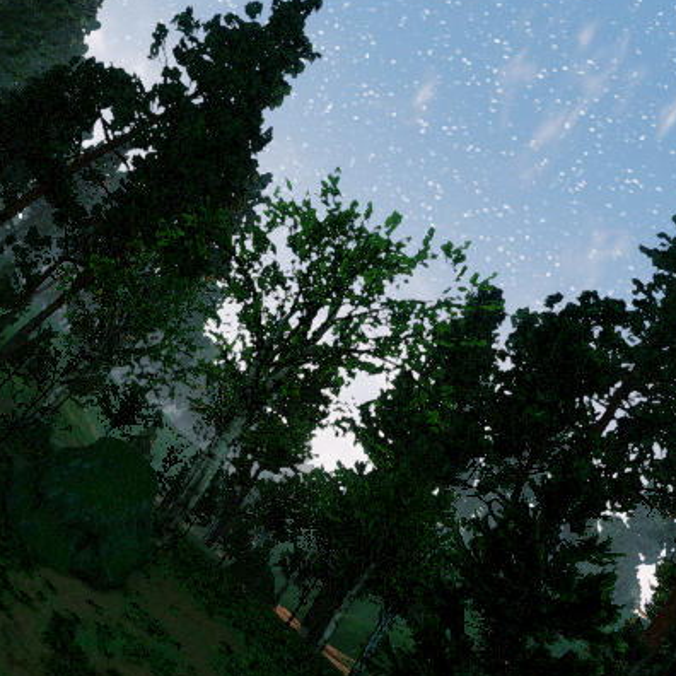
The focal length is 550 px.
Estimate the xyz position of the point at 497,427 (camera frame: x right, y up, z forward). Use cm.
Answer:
(737, -423, 2793)

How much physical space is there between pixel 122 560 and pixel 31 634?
27.1 feet

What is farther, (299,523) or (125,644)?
(299,523)

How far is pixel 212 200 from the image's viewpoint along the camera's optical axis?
39928mm

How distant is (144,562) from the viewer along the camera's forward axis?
2401 centimetres

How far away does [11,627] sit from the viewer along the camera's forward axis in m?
12.0

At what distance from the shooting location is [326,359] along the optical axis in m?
26.9

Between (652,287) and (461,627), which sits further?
(652,287)

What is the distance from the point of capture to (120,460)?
2440 cm

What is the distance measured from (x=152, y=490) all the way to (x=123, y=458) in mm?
2132

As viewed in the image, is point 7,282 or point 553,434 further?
point 7,282

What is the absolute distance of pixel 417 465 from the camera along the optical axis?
3973cm

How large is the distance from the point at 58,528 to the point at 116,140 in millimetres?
32669

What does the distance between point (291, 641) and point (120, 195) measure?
35.6 metres

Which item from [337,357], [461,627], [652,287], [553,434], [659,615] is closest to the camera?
[461,627]

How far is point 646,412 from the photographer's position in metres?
50.9

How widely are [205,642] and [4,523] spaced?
29.9 feet

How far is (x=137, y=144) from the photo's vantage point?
126 ft

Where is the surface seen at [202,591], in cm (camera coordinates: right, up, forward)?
(-629, -1139, 2446)

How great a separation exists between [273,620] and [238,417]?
10107 millimetres

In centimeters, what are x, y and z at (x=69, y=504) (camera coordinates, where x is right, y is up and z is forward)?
(-1068, -654, 2045)

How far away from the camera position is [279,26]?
46423mm

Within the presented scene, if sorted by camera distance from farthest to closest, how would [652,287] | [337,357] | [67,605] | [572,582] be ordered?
[652,287] > [337,357] > [572,582] > [67,605]
